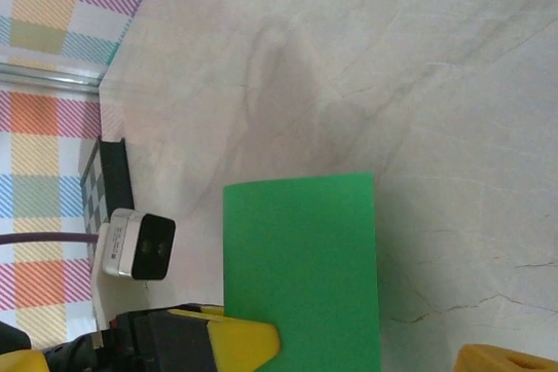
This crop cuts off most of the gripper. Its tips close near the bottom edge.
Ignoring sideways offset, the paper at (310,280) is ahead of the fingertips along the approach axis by 10.6 cm.
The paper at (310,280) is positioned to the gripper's right.
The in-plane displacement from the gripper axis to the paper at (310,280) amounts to 3.3 cm to the right and 4.9 cm down.
